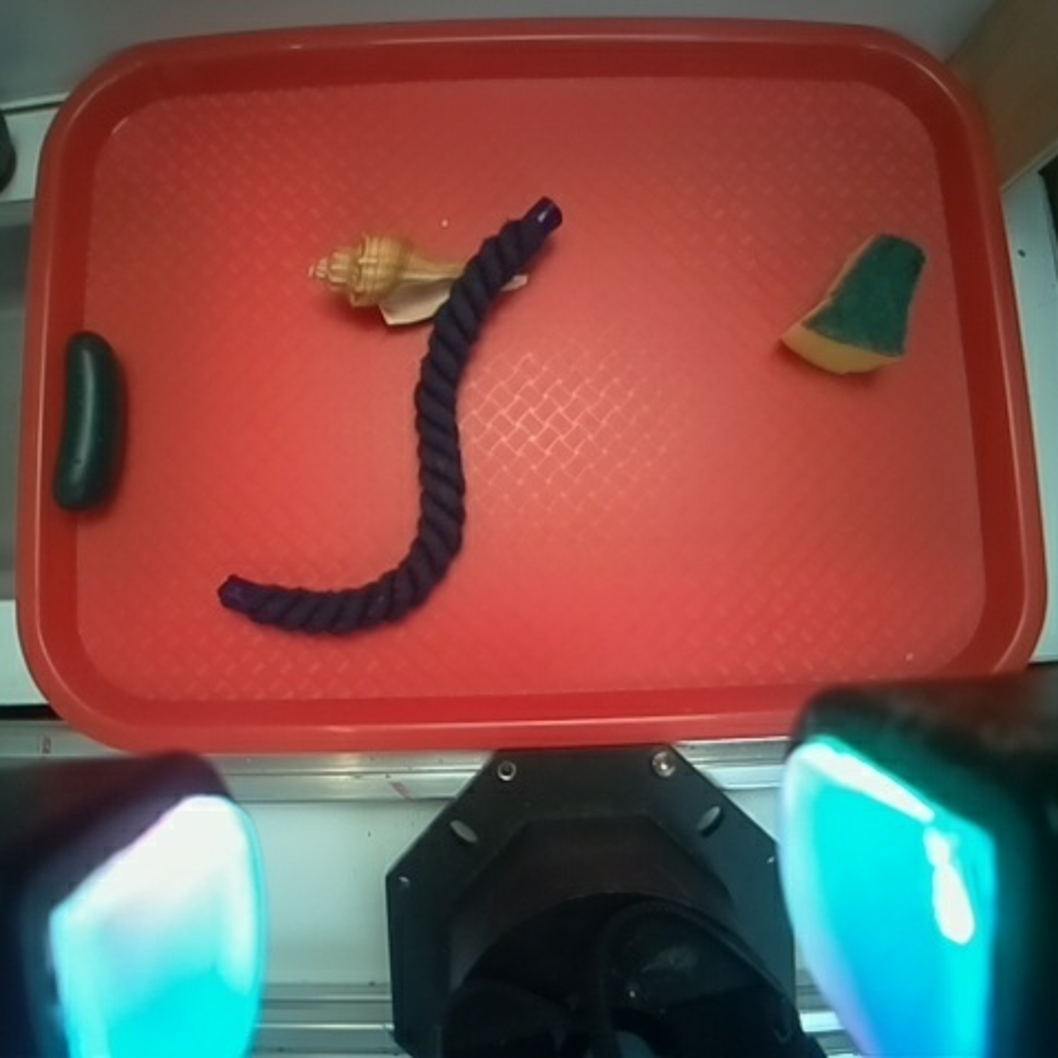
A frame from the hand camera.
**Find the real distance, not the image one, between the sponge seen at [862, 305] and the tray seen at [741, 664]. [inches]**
6

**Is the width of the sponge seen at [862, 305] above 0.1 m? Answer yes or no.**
No.

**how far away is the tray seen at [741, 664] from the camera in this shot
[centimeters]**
29

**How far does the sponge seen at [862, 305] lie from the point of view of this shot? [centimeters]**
29

